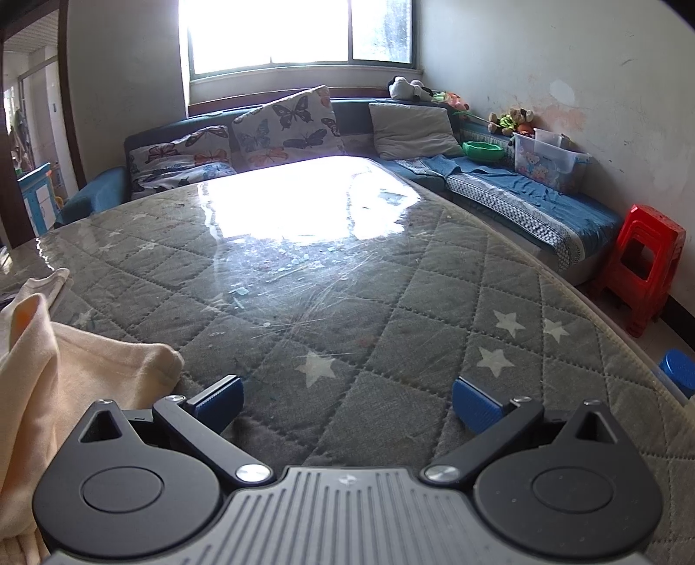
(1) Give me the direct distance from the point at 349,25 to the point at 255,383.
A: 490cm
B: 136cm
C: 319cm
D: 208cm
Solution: C: 319cm
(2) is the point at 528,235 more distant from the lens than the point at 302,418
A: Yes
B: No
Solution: A: Yes
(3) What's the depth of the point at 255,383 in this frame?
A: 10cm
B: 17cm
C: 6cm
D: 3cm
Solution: B: 17cm
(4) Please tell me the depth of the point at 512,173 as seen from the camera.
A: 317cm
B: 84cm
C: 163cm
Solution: C: 163cm
